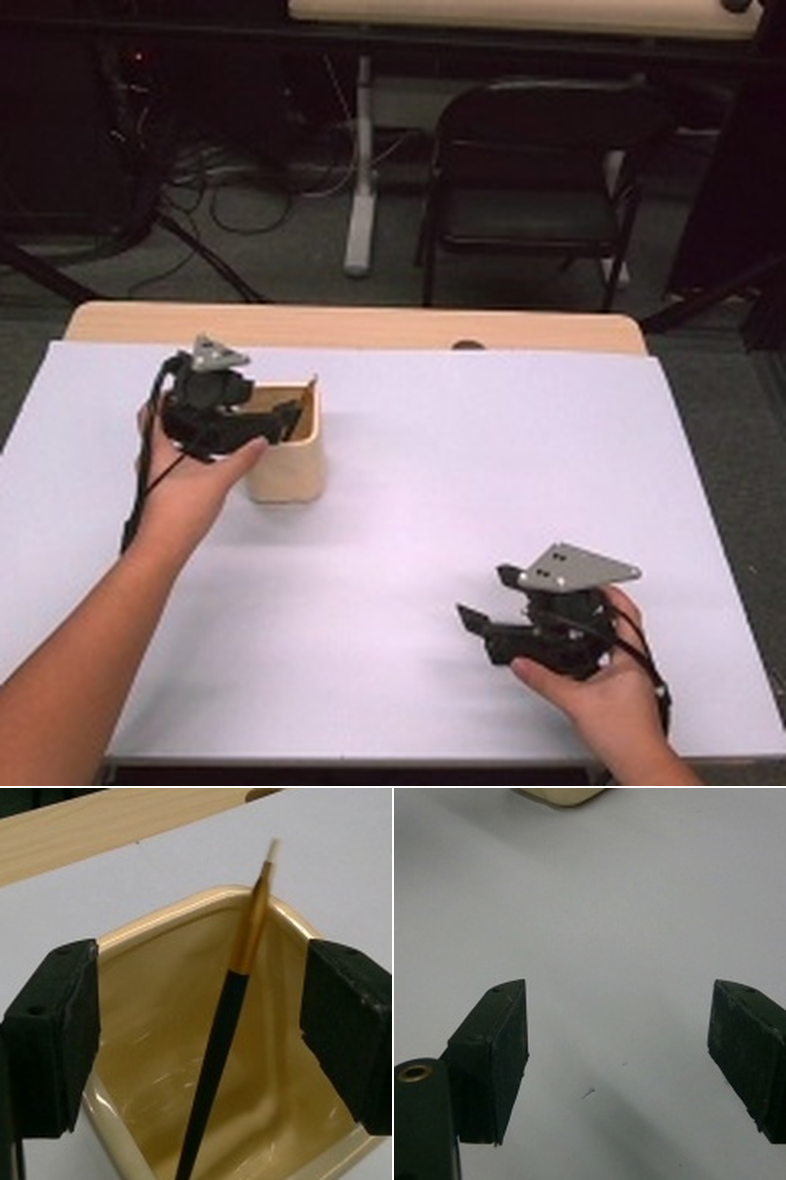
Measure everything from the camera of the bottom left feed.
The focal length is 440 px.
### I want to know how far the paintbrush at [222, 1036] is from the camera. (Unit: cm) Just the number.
14.3

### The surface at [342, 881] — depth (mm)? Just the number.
312

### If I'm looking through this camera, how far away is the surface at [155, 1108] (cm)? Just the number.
20.4

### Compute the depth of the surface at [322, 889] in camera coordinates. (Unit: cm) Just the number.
30.6

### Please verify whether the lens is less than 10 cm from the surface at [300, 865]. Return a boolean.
false

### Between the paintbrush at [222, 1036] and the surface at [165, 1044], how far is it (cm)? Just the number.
5.0

